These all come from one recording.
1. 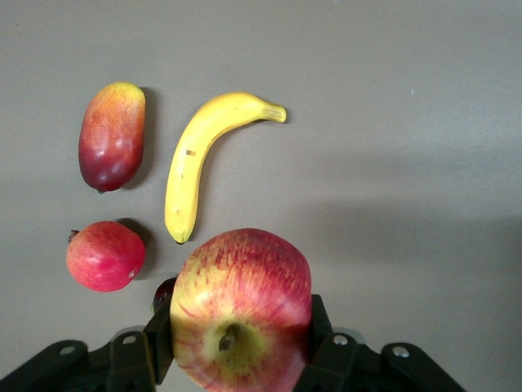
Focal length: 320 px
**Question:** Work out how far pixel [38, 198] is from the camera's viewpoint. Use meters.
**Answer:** 0.399m

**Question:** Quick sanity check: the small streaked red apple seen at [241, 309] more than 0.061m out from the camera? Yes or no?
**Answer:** yes

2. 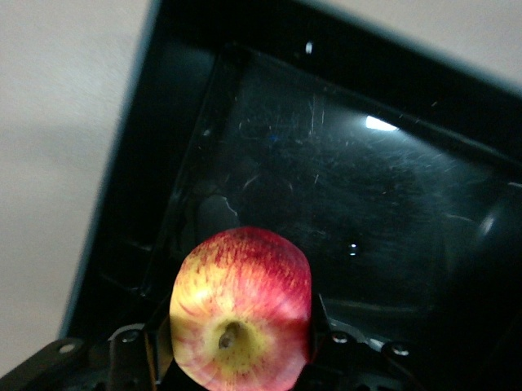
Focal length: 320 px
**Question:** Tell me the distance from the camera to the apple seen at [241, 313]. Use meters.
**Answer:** 0.121m

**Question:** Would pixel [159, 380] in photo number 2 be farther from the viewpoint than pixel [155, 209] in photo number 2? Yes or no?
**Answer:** no

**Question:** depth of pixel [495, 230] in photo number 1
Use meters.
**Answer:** 0.351m

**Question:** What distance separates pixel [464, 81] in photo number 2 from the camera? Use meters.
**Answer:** 0.136m

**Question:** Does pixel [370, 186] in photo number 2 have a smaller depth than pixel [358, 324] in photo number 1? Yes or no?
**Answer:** yes

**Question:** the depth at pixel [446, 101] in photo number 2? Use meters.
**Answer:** 0.168m

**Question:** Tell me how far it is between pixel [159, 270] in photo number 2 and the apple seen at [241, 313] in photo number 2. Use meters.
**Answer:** 0.169m

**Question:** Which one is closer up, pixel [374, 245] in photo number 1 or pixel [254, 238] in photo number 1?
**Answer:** pixel [254, 238] in photo number 1

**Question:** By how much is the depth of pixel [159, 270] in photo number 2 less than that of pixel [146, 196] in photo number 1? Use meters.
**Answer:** 0.117m

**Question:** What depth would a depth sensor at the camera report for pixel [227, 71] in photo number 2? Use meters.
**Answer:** 0.230m

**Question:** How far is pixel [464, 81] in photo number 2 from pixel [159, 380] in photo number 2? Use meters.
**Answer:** 0.180m

